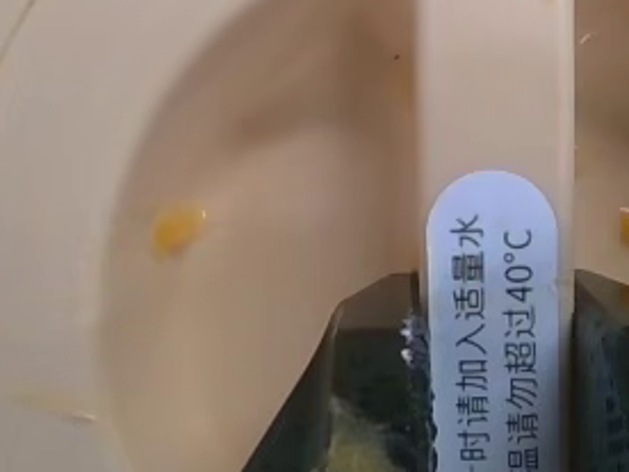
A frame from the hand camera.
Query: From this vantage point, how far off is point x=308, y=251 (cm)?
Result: 11.2 centimetres
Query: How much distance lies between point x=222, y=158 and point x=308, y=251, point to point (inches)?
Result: 0.6 inches
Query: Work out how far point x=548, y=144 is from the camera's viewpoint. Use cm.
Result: 8.9 centimetres
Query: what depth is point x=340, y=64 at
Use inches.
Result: 4.2 inches
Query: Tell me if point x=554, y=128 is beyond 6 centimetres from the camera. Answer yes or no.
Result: yes
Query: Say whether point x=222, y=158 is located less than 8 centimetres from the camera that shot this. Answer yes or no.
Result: no
